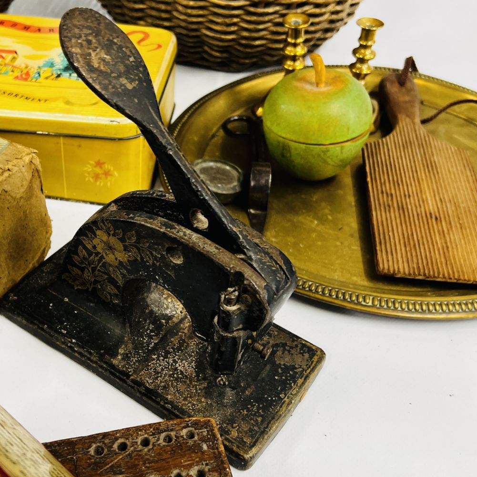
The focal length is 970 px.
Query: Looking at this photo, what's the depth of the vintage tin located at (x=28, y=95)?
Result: approximately 68.4cm
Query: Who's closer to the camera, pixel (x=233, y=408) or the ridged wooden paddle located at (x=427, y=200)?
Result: pixel (x=233, y=408)
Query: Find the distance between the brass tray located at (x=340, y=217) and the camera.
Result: approximately 68.5cm
